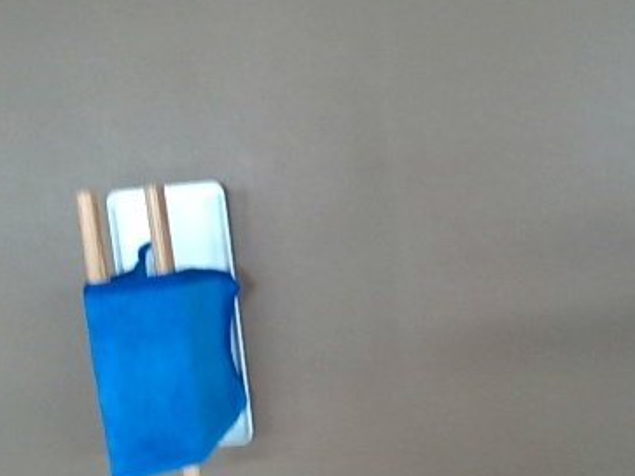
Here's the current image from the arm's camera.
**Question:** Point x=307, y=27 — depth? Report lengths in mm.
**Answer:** 597

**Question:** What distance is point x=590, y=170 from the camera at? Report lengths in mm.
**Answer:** 581

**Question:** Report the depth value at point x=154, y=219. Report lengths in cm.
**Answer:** 51.1

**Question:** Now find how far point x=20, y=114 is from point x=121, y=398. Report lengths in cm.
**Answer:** 28.5

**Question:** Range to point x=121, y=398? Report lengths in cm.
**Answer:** 50.2

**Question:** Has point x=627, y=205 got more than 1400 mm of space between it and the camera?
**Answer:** no

